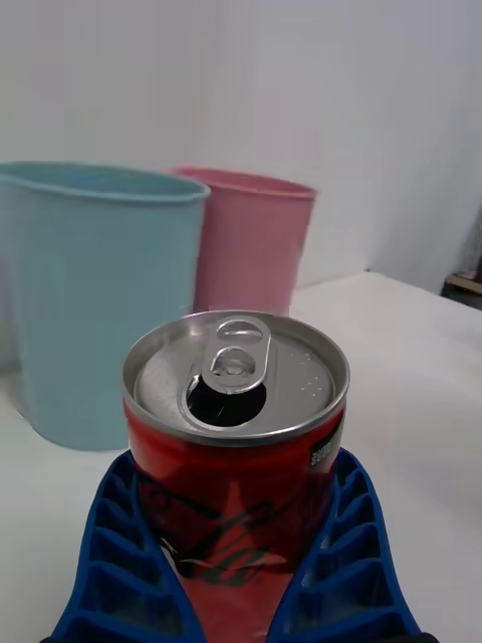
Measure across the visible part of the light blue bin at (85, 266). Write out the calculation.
True size: about 26.4 cm
Opposite edges: (81, 448), (105, 167)
Apparent size = sqrt((105 - 81)^2 + (448 - 167)^2) = 282 px
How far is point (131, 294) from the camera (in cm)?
28.5
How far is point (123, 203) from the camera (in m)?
0.250
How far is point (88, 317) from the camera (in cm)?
28.4
